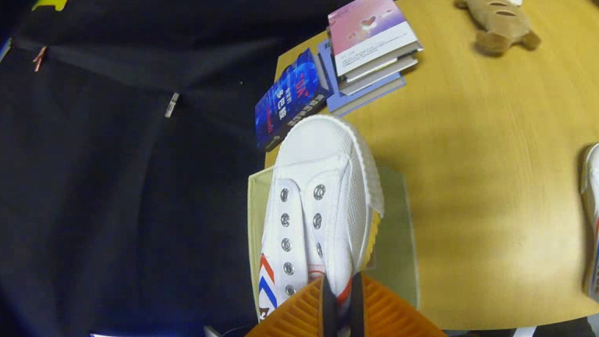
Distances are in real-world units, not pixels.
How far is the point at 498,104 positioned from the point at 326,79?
1.162 ft

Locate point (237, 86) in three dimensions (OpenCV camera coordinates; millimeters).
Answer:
(-294, -422, 1096)

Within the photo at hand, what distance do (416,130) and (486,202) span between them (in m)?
0.185

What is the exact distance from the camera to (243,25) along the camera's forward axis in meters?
0.736

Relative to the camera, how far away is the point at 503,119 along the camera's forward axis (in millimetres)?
291

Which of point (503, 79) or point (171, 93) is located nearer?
point (503, 79)

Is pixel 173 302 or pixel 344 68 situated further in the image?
pixel 173 302

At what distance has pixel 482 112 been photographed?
1.051ft

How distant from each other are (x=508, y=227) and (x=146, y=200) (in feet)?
3.412

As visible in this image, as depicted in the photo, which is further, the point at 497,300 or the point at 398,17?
the point at 398,17

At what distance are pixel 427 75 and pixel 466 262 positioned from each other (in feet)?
1.258

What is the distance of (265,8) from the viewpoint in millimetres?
655

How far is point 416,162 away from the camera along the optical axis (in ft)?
1.290

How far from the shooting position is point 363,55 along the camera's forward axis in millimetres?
405

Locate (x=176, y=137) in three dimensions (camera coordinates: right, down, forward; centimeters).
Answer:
(-50.6, -14.4, 95.6)

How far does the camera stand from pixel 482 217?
0.292 meters

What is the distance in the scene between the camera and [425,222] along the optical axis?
0.356 metres
